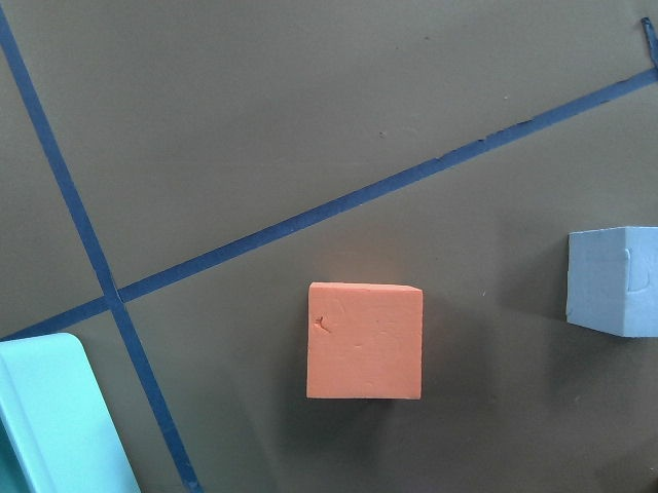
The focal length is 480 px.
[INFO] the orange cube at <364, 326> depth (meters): 0.262
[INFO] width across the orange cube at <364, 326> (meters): 0.061
